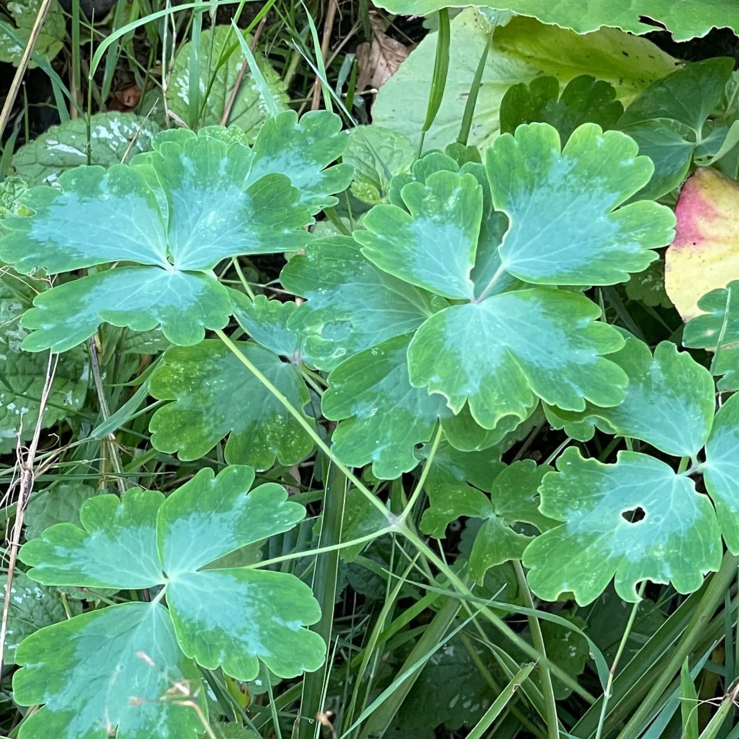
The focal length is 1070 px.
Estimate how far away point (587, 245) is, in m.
0.207
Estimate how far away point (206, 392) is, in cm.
22.7
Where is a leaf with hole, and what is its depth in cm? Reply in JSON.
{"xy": [621, 528], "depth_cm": 20.2}
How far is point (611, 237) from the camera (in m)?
0.207
